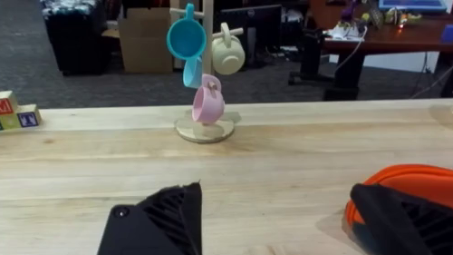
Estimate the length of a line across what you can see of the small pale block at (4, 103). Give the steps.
Physical span ~ 3.7 cm
Edge pixels: (3, 92), (5, 113)
Span in pixels = sqrt((5 - 3)**2 + (113 - 92)**2) = 21 px
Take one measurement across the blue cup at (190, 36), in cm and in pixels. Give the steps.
Physical span ~ 5.4 cm
Edge pixels: (174, 23), (204, 47)
Span in pixels = sqrt((204 - 174)**2 + (47 - 23)**2) = 38 px
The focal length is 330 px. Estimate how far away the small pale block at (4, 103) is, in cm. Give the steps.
Depth = focal length * physical span / span in pixels = 330 * 3.7 / 21 = 58.1 cm
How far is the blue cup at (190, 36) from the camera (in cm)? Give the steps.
Depth = focal length * physical span / span in pixels = 330 * 5.4 / 38 = 46.9 cm
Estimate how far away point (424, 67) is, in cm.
299.7
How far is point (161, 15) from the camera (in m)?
2.98
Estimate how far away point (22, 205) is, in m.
0.43
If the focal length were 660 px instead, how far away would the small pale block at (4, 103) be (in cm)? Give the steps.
Depth = focal length * physical span / span in pixels = 660 * 3.7 / 21 = 116.3 cm
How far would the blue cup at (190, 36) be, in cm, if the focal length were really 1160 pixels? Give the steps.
Depth = focal length * physical span / span in pixels = 1160 * 5.4 / 38 = 164.8 cm
